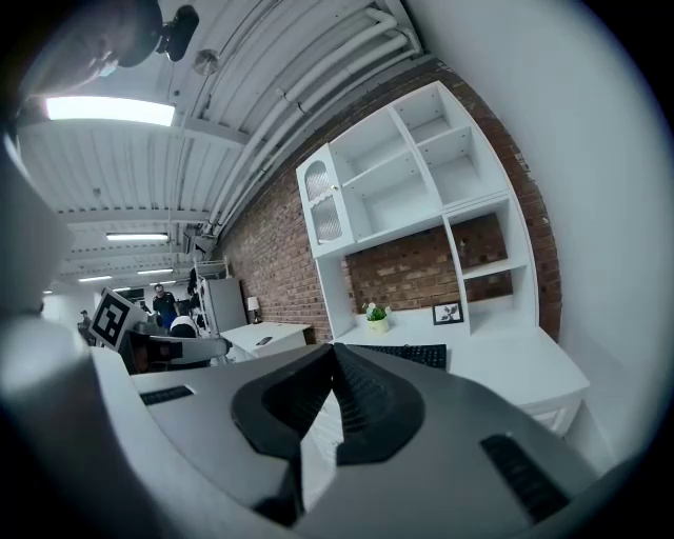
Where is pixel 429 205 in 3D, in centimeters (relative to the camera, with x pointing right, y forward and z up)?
(48.5, 75.4, 31.8)

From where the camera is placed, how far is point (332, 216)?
843 millimetres

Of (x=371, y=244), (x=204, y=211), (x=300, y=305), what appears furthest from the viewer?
(x=204, y=211)

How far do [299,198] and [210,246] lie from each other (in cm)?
349.9

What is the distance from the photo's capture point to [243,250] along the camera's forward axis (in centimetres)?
234.0

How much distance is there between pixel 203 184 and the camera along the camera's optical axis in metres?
1.861

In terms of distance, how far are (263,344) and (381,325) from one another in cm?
86.4

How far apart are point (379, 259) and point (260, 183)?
192.6cm

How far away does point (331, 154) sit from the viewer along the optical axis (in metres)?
0.815

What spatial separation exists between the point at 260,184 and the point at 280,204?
0.670m

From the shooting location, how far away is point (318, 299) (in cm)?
138.7

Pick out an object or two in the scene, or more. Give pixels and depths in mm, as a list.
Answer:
- keyboard [404, 354]: 503 mm

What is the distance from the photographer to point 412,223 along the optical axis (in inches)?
24.12

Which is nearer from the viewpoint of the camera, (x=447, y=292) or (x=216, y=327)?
(x=447, y=292)

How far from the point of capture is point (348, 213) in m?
0.779

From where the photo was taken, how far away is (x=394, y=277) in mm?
976

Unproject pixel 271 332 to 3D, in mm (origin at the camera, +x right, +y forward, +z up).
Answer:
(-649, 1410, -647)
